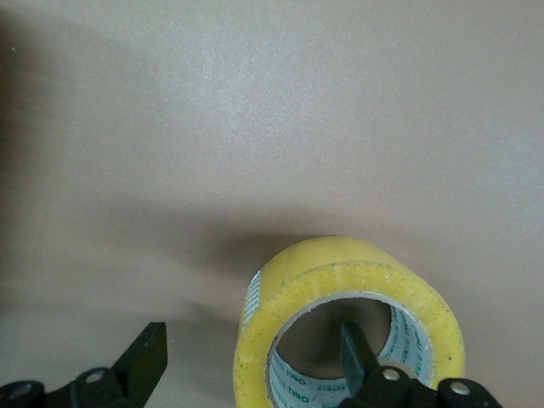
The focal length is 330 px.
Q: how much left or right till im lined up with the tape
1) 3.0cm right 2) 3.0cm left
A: 1
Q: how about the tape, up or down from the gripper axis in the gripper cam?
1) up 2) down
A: 1
